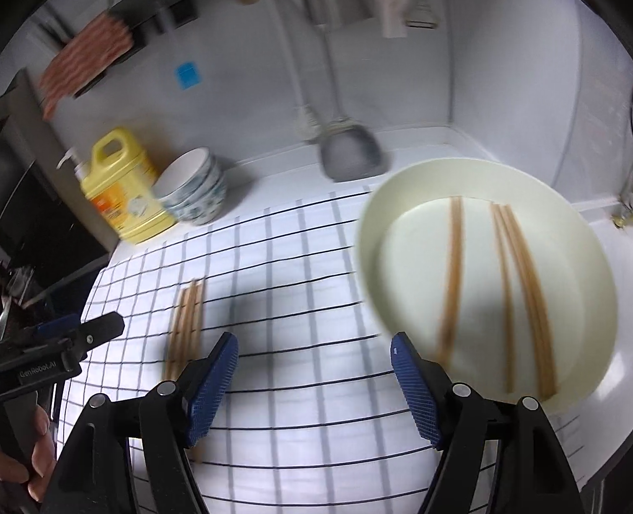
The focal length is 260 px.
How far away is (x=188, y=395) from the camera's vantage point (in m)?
0.066

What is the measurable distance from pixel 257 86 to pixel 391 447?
49.3 centimetres

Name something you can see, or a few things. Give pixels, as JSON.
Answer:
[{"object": "plate", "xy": [582, 242]}]

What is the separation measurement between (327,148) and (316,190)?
7.3 centimetres

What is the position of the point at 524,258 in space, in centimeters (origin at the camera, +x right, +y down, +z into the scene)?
(23.2, -0.3, 22.0)

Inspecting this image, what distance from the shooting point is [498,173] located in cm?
25.4

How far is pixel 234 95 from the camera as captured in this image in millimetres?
345

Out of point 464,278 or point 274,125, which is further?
point 274,125

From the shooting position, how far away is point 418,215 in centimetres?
29.1

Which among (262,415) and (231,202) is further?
(231,202)

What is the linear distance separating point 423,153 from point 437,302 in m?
0.322

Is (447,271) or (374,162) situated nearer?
(447,271)

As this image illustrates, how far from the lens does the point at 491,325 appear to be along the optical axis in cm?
19.1

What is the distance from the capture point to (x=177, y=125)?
14.14 inches

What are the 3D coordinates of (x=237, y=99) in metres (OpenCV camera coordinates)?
(-0.128, -0.261, 0.351)

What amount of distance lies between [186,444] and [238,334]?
22.0 centimetres

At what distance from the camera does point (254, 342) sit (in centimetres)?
25.7

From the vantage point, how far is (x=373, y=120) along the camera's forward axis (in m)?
0.411
